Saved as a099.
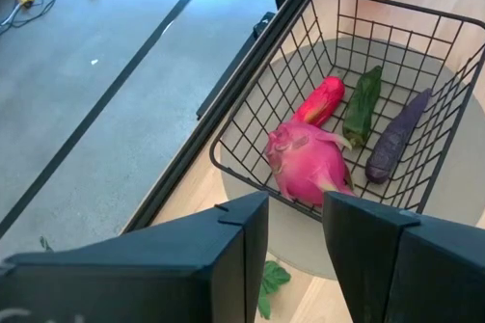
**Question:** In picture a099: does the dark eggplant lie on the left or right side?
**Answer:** right

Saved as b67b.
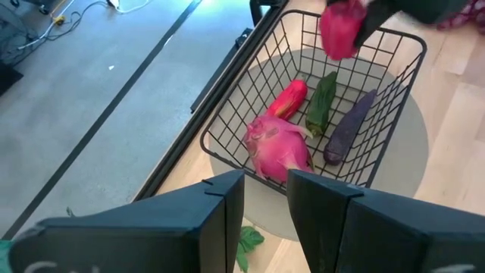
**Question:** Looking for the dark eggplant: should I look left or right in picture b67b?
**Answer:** right

